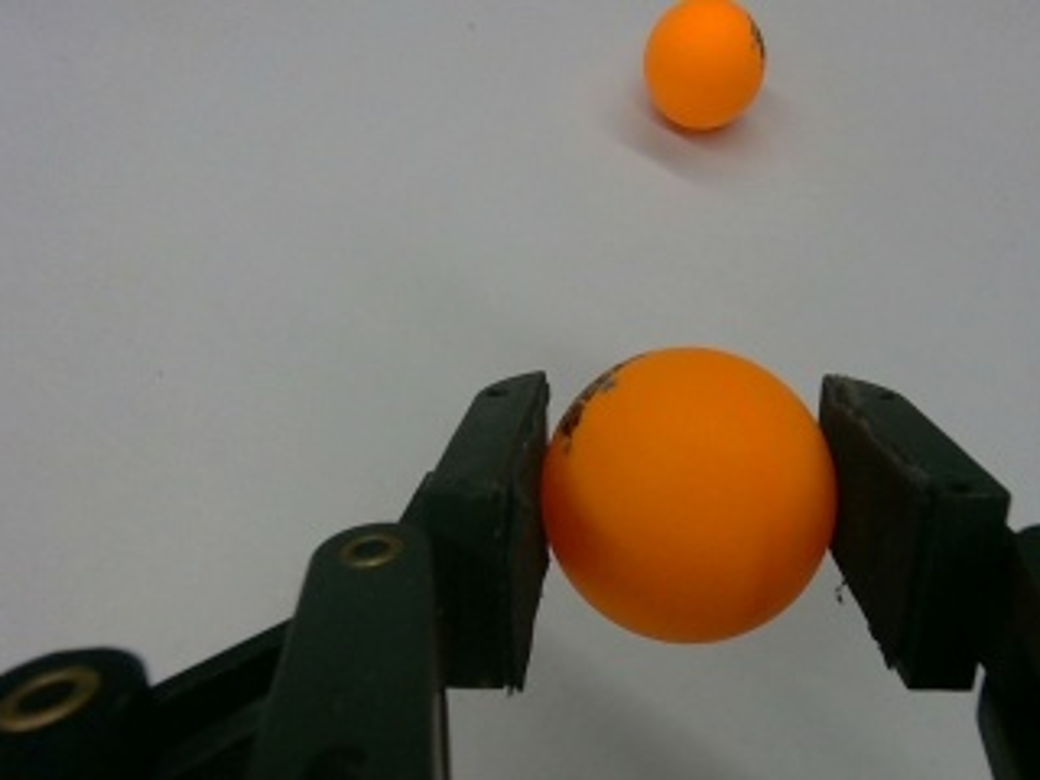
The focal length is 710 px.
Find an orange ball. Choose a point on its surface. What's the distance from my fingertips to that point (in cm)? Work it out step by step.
Where the fingertips would meet: at (682, 429), depth ≈ 11.2 cm
Orange ball: at (687, 476), depth ≈ 7.5 cm
Ahead = object depth - fingertip depth = 7.5 - 11.2 = -3.7 cm
Right of the fingertips ≈ -0.2 cm
Down from the fingertips ≈ 0.3 cm
Distance = √(ahead² + right² + down²) = √((-3.7)² + (-0.2)² + 0.3²) = 3.7 cm
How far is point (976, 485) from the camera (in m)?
0.07
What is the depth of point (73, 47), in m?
0.23
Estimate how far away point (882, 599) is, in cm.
7.9
